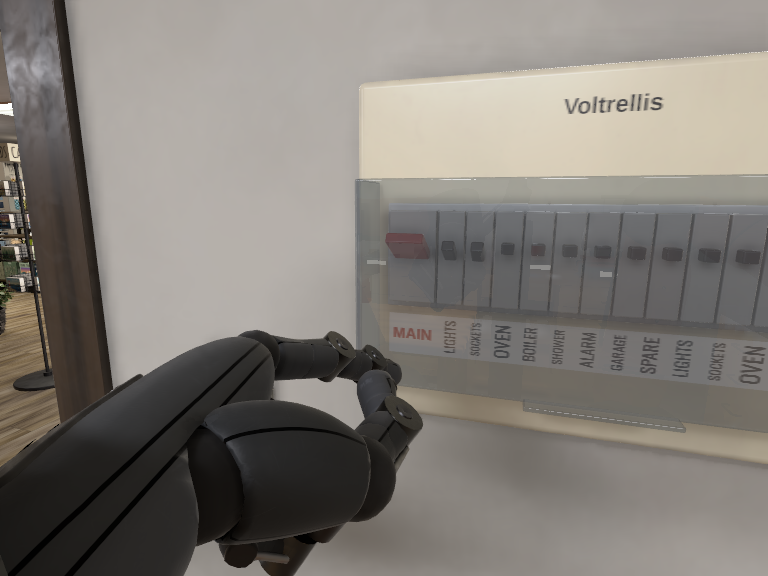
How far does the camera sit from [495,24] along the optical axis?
1.078 feet

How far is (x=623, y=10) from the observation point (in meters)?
0.304

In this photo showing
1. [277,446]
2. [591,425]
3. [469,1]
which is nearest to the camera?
[277,446]

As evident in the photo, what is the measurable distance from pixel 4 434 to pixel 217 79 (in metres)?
3.307

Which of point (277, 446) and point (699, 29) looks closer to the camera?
point (277, 446)

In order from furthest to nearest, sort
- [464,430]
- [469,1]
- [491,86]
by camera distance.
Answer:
[464,430] → [469,1] → [491,86]

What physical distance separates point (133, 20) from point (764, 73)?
50.5 cm

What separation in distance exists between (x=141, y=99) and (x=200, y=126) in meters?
0.074

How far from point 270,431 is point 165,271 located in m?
0.442

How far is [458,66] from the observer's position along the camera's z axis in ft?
1.120

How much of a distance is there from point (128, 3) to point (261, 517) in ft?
1.691

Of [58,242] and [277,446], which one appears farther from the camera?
[58,242]

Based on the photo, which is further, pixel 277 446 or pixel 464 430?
pixel 464 430

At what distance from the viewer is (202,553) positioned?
525 mm

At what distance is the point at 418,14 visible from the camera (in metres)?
0.343

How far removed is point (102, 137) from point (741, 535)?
692 millimetres

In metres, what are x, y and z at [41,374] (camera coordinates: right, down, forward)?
(-2.756, 0.696, 3.469)

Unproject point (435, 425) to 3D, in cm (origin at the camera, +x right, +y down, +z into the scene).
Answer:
(4.8, 12.9, 40.5)

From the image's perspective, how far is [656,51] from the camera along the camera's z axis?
303mm

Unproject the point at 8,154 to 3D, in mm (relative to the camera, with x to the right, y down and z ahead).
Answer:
(-2614, -929, 3001)

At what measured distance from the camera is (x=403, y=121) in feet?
0.949

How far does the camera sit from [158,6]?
407 millimetres

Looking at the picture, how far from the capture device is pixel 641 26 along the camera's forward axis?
303 millimetres
